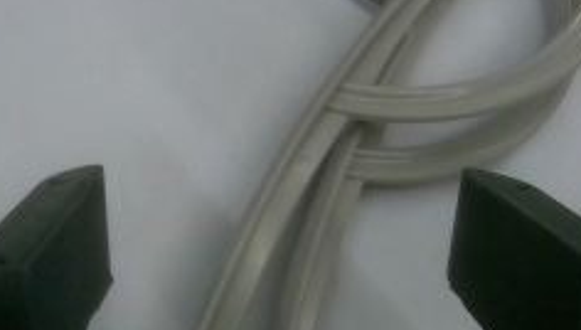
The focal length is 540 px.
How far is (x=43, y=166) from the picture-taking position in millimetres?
131

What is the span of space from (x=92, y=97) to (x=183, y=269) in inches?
2.09

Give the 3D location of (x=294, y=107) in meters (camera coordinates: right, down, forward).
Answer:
(0.001, -0.016, 0.151)

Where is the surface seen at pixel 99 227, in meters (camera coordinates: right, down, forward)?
(-0.034, 0.011, 0.091)

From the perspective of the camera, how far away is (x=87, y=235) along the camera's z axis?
0.084m

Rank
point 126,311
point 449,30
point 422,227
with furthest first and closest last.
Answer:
point 449,30
point 422,227
point 126,311

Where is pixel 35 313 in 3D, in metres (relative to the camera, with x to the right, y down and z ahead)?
(-0.032, 0.019, 0.064)

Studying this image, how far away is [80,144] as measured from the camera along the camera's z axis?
0.135 metres

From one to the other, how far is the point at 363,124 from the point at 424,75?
0.033 meters

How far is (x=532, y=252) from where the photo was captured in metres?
0.082

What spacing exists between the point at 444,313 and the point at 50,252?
10.2 cm

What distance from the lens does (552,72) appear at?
0.489 feet

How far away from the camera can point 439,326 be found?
0.137 metres

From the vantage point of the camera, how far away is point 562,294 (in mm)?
77

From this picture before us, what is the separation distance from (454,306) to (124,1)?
12.3 centimetres

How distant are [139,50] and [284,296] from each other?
0.078 m

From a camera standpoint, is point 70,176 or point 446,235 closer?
point 70,176

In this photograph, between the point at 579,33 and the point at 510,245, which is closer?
the point at 510,245

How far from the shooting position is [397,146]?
0.151m

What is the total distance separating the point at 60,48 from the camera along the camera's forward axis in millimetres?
144

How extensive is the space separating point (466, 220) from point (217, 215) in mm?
63

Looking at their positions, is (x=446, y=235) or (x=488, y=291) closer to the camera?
(x=488, y=291)

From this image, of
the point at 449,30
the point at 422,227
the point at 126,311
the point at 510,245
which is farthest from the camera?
the point at 449,30
